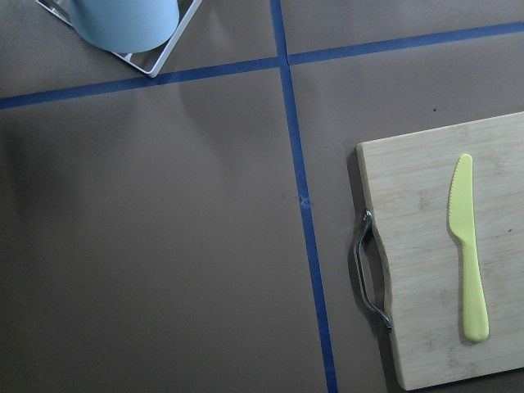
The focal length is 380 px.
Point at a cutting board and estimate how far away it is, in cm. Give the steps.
Position in the image: (406, 169)
Edges: (439, 129), (483, 374)
Apparent span = √((483 - 439)² + (374 - 129)²) = 249 px
Physical span ≈ 23.4 cm
Depth = focal length × physical span / apparent span = 380 × 23.4 / 249 = 35.7 cm
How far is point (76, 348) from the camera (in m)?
0.36
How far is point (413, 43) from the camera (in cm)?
36.1
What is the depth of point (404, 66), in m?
0.36
